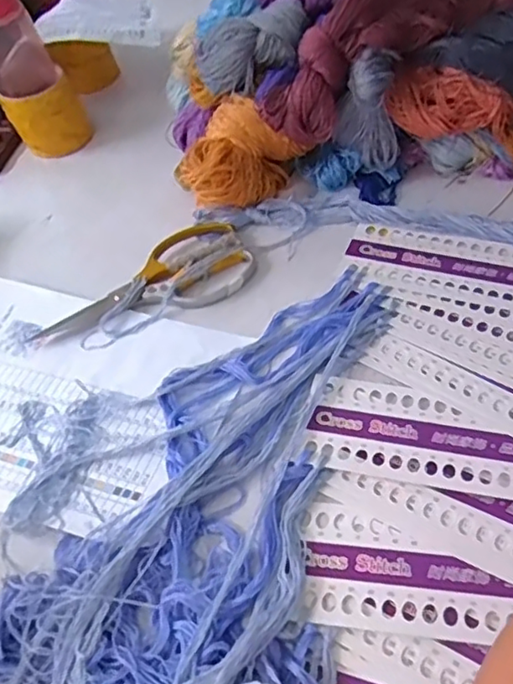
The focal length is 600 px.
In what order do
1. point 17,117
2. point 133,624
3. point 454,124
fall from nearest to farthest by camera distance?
point 133,624 < point 454,124 < point 17,117

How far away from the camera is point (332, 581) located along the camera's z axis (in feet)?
1.33

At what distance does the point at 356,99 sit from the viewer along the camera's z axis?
57.9 centimetres

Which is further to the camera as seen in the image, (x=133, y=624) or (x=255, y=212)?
(x=255, y=212)

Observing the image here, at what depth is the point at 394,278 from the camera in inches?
21.85

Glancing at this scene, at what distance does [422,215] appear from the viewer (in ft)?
1.94

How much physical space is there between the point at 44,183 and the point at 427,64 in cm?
46.8

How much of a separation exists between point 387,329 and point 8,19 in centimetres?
53.5

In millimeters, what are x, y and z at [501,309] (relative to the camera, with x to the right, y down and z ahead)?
(221, -29, 511)

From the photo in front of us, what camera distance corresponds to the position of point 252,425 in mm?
489

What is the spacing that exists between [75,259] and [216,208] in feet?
0.52

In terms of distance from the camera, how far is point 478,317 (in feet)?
1.68

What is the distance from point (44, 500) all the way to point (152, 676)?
0.17 meters

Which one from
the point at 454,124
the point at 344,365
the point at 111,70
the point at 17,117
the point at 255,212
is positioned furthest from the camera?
the point at 111,70

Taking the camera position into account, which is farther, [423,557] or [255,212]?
[255,212]

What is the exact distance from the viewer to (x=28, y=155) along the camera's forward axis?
2.655 feet

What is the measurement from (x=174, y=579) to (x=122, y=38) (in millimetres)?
685

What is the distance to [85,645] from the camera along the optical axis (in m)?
0.39

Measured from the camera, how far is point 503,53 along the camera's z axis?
54.7cm

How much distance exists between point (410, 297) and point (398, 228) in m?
0.09

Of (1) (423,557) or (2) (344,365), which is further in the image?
(2) (344,365)

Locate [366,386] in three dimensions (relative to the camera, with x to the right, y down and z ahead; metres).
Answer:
(0.095, 0.038, 0.493)

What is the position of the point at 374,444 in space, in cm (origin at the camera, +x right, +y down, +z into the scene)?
(9.4, 8.0, 45.6)
